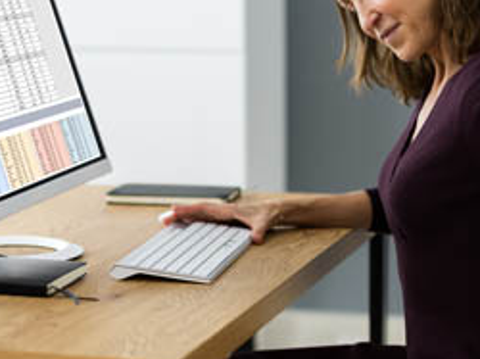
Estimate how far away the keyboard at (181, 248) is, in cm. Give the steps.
Edge pixels: (111, 274), (250, 233)
Physical span: about 21.6 cm
Apparent span = sqrt((250 - 111)^2 + (274 - 233)^2) = 145 px
Focal length: about 1360 px
Distance = focal length * physical span / apparent span = 1360 * 21.6 / 145 = 202.6 cm
